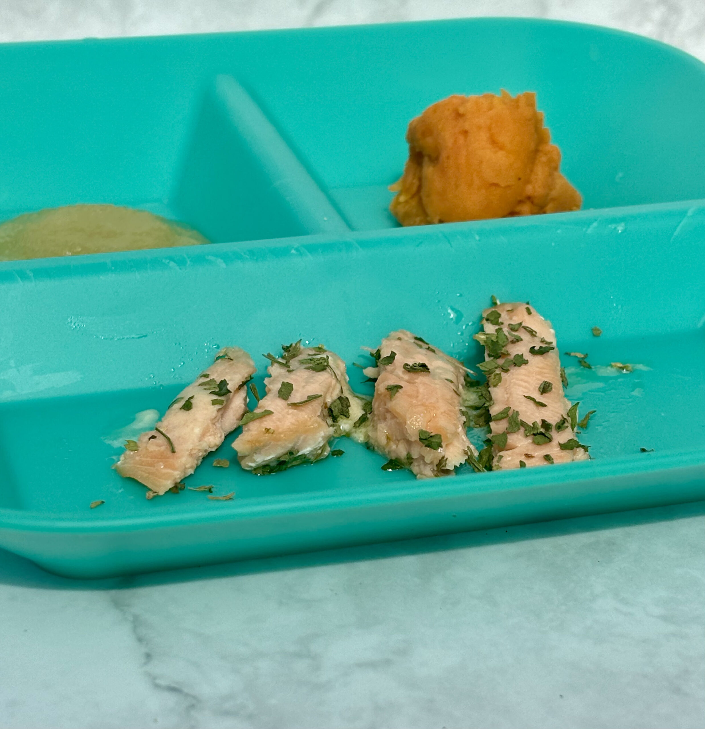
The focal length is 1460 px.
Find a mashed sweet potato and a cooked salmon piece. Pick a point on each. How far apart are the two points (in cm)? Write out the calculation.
Mashed sweet potato: at (480, 163), depth: about 37.9 cm
Cooked salmon piece: at (526, 390), depth: about 31.7 cm
Gap across the image: about 5.8 cm
Depth gap = 37.9 - 31.7 = 6.2 cm
Straight-line distance = sqrt(gap across the image^2 + depth gap^2) = sqrt(5.8^2 + 6.2^2) = 8.5 cm
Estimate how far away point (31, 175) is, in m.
0.430
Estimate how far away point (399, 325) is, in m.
0.343
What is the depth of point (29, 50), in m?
0.426
